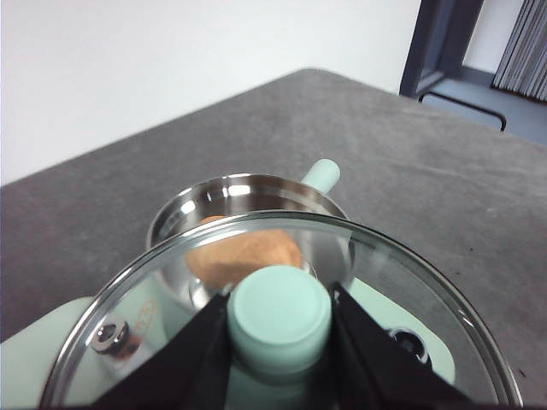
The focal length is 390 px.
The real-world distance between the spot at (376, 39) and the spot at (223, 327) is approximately 49.1 in.
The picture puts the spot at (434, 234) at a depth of 20.3 in.
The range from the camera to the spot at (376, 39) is 46.6 in.
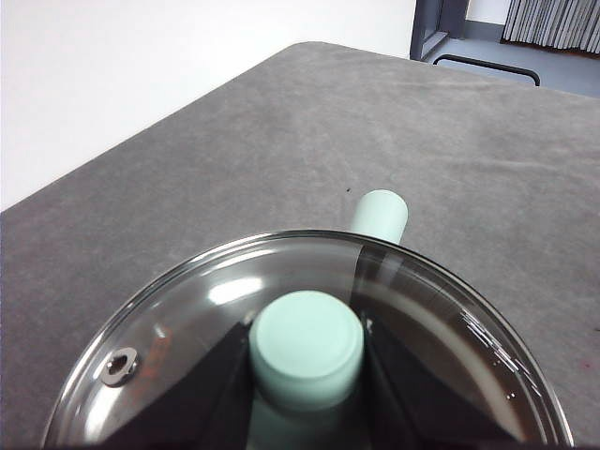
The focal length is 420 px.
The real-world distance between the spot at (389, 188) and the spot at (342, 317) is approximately 14.6 in.
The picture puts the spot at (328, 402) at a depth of 3.7 in.
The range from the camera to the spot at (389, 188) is 18.0 in.
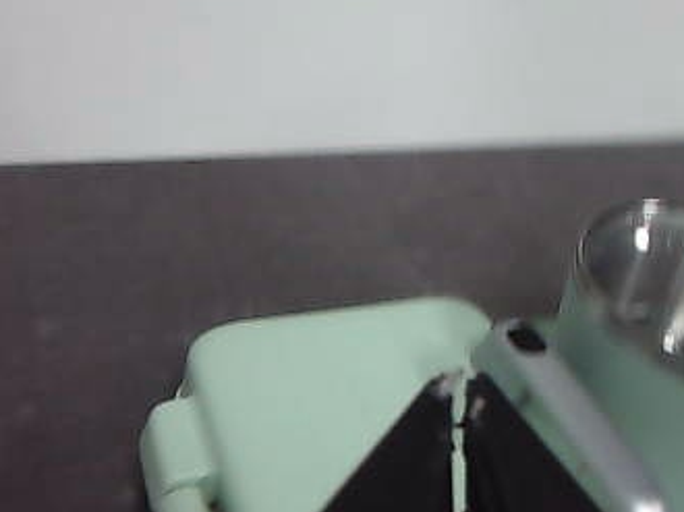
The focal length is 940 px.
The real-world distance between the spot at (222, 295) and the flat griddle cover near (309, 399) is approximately 8.2 in.
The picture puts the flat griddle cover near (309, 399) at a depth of 17.8 in.
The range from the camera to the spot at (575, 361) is 18.6 in.
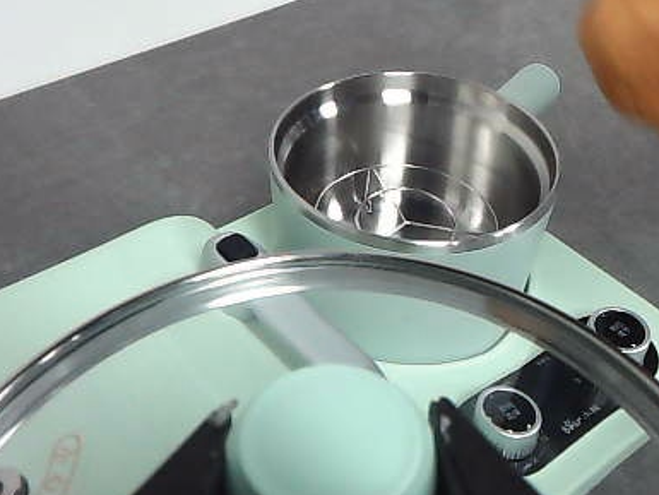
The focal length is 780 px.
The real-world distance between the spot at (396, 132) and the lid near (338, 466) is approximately 16.0 in.
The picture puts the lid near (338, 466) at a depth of 3.7 in.
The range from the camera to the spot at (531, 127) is 17.5 in.
